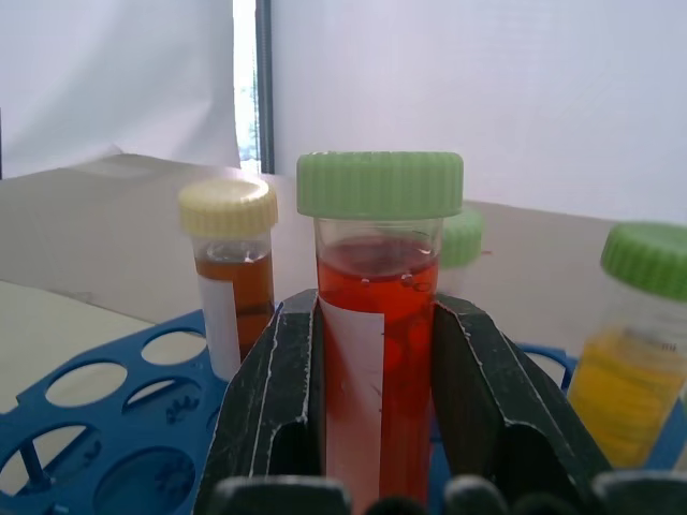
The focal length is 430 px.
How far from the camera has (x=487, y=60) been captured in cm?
74.9

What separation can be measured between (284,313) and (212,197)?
83mm

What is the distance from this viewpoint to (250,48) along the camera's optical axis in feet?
2.855

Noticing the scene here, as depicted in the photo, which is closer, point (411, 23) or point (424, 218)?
point (424, 218)

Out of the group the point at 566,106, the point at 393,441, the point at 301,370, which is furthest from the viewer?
the point at 566,106

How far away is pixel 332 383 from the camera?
8.6 centimetres

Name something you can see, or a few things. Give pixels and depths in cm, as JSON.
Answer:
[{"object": "green-capped yellow tube", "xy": [643, 327], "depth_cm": 12.4}]

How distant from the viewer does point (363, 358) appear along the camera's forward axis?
81 mm

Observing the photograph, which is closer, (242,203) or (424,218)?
(424,218)

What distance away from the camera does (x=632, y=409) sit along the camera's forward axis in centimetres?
13.3

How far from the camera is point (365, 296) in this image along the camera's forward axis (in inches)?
3.08

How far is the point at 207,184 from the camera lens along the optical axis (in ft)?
0.522

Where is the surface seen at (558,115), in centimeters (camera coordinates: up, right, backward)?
(24.6, 38.4, -73.3)

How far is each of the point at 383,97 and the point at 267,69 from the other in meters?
0.260

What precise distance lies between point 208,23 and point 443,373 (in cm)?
98.3

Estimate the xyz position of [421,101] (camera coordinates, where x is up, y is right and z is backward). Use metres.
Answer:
(0.299, 0.160, -0.814)

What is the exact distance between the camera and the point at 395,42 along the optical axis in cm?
79.9

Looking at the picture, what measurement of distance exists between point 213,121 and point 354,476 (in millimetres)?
962
